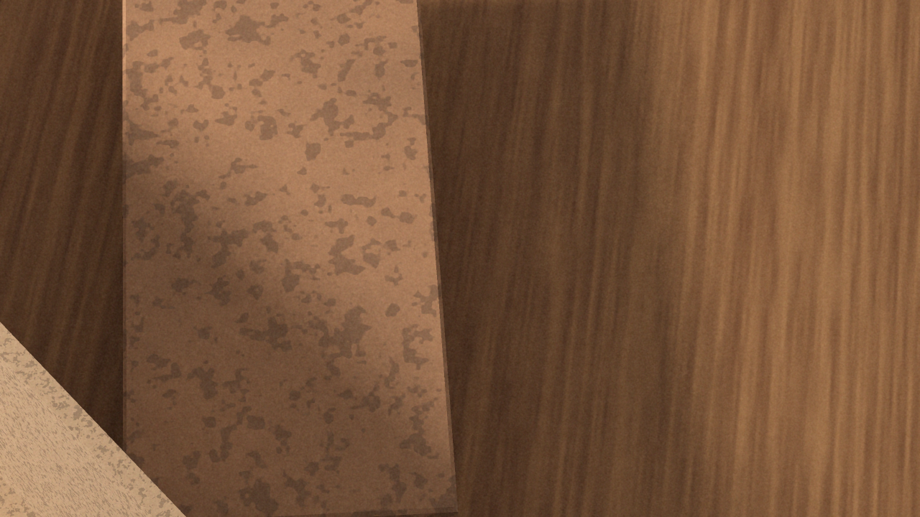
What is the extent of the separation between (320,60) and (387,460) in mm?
101

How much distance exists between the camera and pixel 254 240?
0.562m

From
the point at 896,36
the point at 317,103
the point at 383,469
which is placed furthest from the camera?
the point at 896,36

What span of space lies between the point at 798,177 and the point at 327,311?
12.3 cm

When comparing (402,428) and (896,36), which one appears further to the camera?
(896,36)

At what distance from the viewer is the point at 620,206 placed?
0.604 m

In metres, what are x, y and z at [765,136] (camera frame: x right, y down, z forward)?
(0.071, -0.028, 0.615)

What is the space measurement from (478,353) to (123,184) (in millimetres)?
86

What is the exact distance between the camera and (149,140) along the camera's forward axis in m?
0.575

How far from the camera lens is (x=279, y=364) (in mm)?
546

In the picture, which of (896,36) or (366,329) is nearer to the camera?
(366,329)

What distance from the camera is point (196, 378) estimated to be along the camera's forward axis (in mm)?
544

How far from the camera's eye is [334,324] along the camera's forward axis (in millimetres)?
552

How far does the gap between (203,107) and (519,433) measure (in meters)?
0.099

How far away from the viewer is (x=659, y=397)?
578mm

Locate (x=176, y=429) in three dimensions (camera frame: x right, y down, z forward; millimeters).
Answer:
(-58, 35, 538)

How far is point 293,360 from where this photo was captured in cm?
54.7

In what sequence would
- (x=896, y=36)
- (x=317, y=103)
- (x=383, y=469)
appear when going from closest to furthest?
(x=383, y=469), (x=317, y=103), (x=896, y=36)

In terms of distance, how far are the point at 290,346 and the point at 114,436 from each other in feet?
0.163

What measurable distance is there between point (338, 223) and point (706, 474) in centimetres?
9.5

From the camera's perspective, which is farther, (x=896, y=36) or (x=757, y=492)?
(x=896, y=36)

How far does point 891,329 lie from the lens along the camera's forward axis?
58.8cm

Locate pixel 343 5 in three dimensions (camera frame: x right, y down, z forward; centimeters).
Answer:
(-2.6, -5.7, 59.5)
